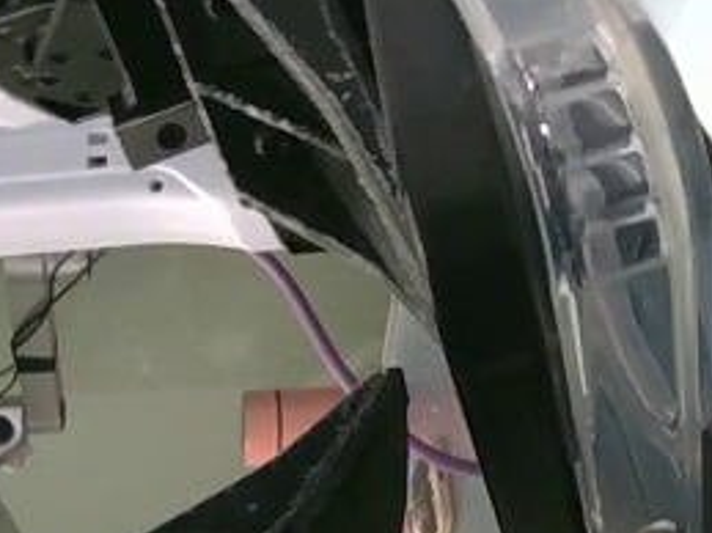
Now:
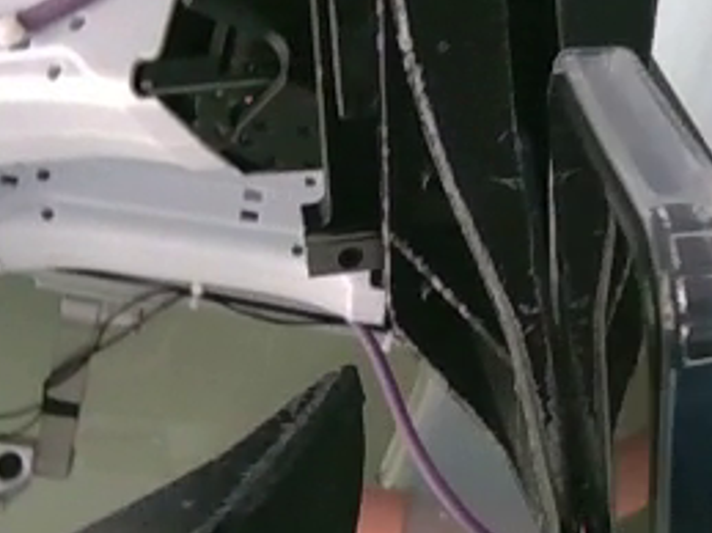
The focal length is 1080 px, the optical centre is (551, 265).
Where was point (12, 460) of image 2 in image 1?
[0, 423]
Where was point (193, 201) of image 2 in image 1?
[35, 161]
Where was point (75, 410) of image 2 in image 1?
[51, 363]
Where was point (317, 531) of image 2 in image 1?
on the gripper
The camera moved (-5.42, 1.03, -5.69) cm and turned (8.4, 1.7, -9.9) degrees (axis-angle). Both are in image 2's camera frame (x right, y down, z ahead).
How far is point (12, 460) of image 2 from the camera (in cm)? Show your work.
Match in image 1: (0, 423)
Lens distortion: small
Corrected for the turn = (0, 423) rotated by (-8.4, -1.7, 9.9) degrees = (-90, 487)
Parallax in x = -90 - 12 = -102 px
Pixels from centre = -90 - 551 = -641 px
Depth = (focal length · move right - pixels from centre · move ahead) / parallax = (1080 · (-5.42) - (-641) · (-5.69)) / (-102) = (-5853.6 - 3647.29) / (-102) = -9500.89 / (-102) = 93.1 cm
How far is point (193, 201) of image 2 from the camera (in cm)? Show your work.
Match in image 1: (35, 161)
Lens distortion: small
Corrected for the turn = (35, 161) rotated by (-8.4, -1.7, 9.9) degrees = (12, 228)
Parallax in x = 12 - 193 = -181 px
Pixels from centre = 12 - 551 = -539 px
Depth = (focal length · move right - pixels from centre · move ahead) / parallax = (1080 · (-5.42) - (-539) · (-5.69)) / (-181) = (-5853.6 - 3066.91) / (-181) = -8920.51 / (-181) = 49.3 cm
